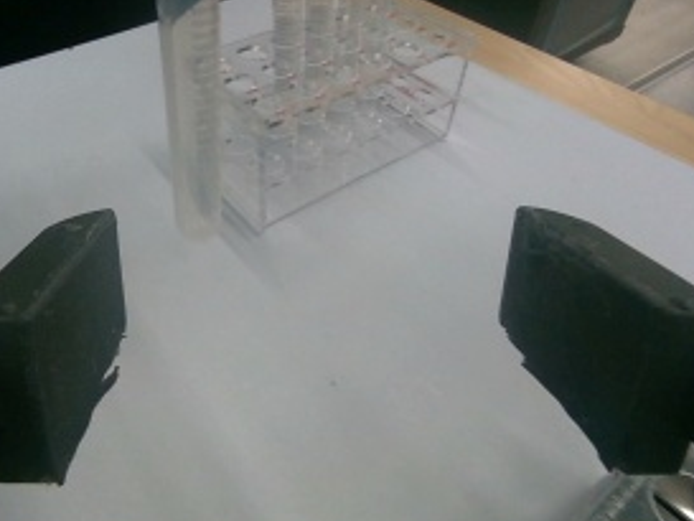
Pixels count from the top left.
> Need depth of the surface at (319, 171) from the camera. (Unit: cm) Answer in a sentence.
The distance between the lens and the surface at (319, 171) is 33.9 cm.
> Am I right that the surface at (601, 247) is closer to the camera than the surface at (435, 372), or not? Reply YES or NO.
YES.
> For this image, determine the depth of the surface at (613, 179). (Unit: cm) Answer in a sentence.
The surface at (613, 179) has a depth from the camera of 36.7 cm.
> From the camera's point of view, is the surface at (557, 3) more than 90 cm away? Reply YES or NO.
YES.
